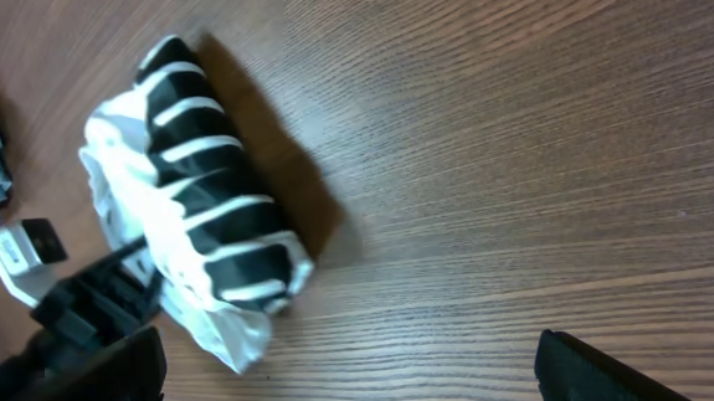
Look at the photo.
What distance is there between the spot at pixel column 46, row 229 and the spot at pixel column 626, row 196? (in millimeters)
418 mm
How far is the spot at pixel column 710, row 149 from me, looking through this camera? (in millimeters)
162 mm
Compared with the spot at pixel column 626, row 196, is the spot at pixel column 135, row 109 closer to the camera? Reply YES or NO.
NO
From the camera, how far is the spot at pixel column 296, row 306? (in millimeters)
318 mm
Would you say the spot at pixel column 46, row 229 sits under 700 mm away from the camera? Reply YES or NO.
YES
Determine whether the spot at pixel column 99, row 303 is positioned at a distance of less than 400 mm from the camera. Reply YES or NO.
YES
